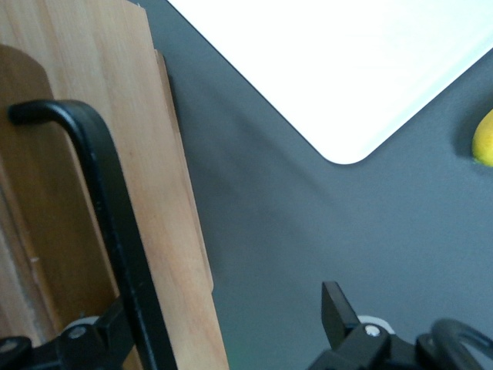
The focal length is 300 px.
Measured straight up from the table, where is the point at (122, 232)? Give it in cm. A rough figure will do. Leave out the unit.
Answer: 28
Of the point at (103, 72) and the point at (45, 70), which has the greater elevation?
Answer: point at (45, 70)
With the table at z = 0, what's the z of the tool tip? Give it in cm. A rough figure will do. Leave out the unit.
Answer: 23
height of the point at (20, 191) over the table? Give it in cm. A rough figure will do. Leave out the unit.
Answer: 28
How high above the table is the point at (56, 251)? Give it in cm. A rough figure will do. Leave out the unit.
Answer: 28
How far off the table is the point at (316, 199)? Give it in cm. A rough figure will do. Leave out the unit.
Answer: 0
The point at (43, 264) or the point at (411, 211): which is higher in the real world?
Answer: point at (43, 264)
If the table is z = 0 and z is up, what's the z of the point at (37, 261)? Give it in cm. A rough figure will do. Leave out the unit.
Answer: 28
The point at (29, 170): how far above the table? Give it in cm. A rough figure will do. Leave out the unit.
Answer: 28
